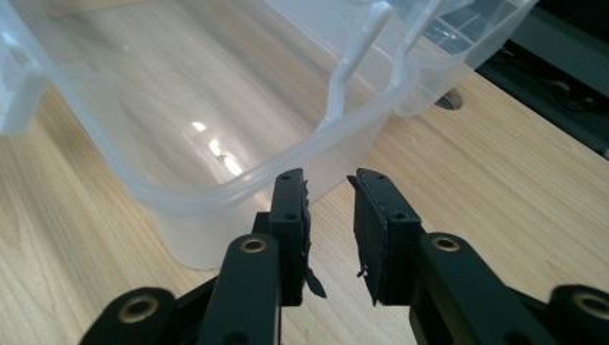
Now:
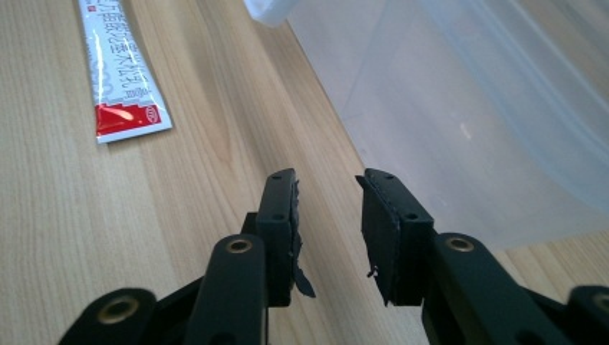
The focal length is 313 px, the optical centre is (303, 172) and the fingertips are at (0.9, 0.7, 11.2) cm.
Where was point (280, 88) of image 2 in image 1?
[69, 171]
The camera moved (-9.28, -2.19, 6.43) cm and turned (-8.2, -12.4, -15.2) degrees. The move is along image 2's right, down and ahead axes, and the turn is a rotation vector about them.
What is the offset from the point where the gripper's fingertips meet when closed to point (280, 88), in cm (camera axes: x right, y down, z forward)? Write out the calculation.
Match in image 1: (69, 171)
Lens distortion: small
With the camera's turn undone = (69, 171) rotated by (8.2, 12.4, 15.2) degrees = (170, 82)
Disparity in x = 170 - 280 = -110 px
Pixels from centre = 170 - 303 = -133 px
Depth = (focal length · move right - pixels from centre · move ahead) / disparity = (313 · (-9.28) - (-133) · 6.43) / (-110) = (-2904.64 - (-855.19)) / (-110) = -2049.45 / (-110) = 18.6 cm
Right of the camera = (x - centre x) · depth / focal length = (280 - 303) · 18.6 / 313 = -1.4 cm
Down from the camera = (y - centre y) · depth / focal length = (88 - 172) · 18.6 / 313 = -5.0 cm
From the fingertips = (right, down, depth) - fingertips = (-1.4, -5.0, 18.6) - (0.9, 0.7, 11.2) = (-2.3, -5.7, 7.4) cm
Between the fingers? no
